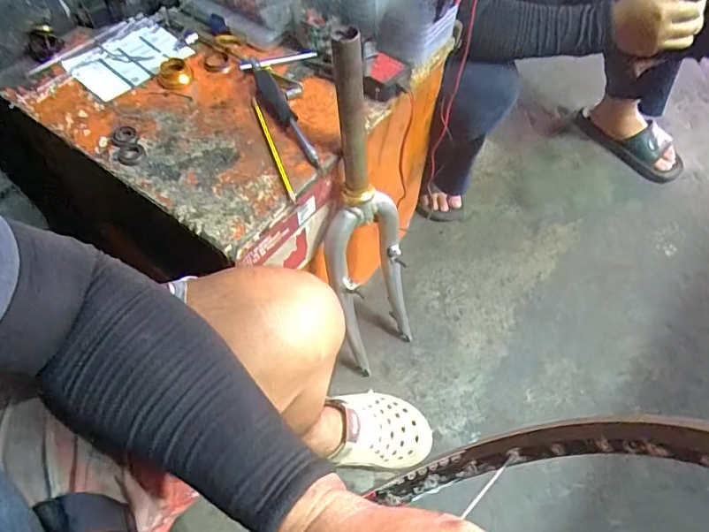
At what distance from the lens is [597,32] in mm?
692

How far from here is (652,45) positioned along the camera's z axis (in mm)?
670

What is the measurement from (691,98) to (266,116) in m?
1.27

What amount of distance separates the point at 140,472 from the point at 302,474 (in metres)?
0.19

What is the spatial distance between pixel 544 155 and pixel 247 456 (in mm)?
1143

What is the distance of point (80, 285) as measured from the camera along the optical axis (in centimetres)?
32.9

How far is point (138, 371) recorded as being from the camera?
12.57 inches

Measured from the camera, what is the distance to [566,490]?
0.84 m

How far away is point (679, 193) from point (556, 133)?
1.083 ft

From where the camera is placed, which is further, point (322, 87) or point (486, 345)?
point (486, 345)

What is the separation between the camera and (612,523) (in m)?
0.82

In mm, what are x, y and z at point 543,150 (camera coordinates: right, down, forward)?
(471, -288, 1243)

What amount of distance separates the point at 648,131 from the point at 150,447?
4.186ft

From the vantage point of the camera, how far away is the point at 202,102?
2.056 feet

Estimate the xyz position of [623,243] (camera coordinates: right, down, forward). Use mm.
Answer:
(584, -49, 1082)

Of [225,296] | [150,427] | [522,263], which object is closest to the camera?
[150,427]

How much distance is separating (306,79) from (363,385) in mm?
561

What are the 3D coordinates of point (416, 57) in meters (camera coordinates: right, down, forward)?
(0.081, -0.270, 0.646)

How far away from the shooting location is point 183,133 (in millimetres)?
604

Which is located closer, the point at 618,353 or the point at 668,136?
the point at 618,353

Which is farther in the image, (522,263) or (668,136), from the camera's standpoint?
(668,136)

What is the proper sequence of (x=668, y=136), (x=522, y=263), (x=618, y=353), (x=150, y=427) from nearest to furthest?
(x=150, y=427) < (x=618, y=353) < (x=522, y=263) < (x=668, y=136)

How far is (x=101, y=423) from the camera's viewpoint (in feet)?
1.05
